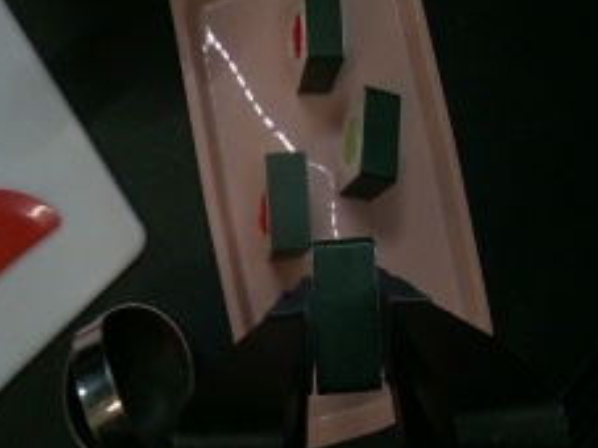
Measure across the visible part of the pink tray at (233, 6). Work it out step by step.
Actual span ~ 14.6 cm
Opposite edges: (200, 166), (445, 115)
Apparent span = sqrt((445 - 200)**2 + (166 - 115)**2) = 250 px
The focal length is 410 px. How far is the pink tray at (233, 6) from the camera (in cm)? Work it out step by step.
Distance from the camera = focal length * actual span / apparent span = 410 * 14.6 / 250 = 23.9 cm
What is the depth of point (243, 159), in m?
0.233
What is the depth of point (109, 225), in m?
0.213
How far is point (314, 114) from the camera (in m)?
0.243
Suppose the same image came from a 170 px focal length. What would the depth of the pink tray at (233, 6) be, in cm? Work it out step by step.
Distance from the camera = focal length * actual span / apparent span = 170 * 14.6 / 250 = 9.9 cm
